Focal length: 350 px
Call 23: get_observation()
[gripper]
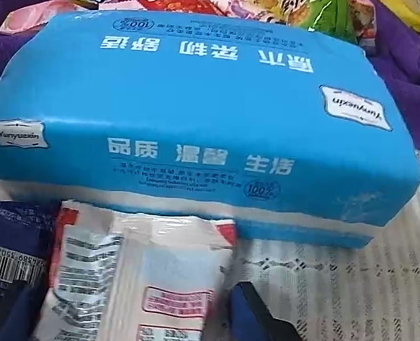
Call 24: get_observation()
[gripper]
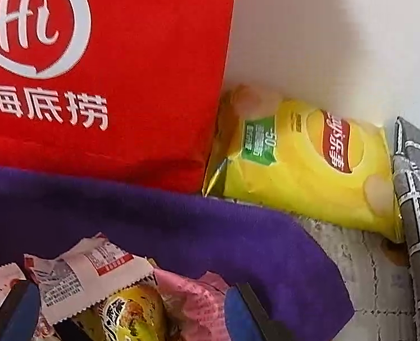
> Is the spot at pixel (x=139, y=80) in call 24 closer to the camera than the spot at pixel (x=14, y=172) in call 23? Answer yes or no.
No
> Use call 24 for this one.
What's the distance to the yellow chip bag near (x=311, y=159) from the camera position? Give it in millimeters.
Approximately 270mm
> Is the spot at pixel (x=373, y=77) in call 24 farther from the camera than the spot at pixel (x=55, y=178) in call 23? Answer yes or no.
Yes
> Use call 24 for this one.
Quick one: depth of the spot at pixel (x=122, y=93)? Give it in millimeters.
Approximately 192mm
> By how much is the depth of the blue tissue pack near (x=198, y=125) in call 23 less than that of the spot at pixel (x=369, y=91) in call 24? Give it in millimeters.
214mm
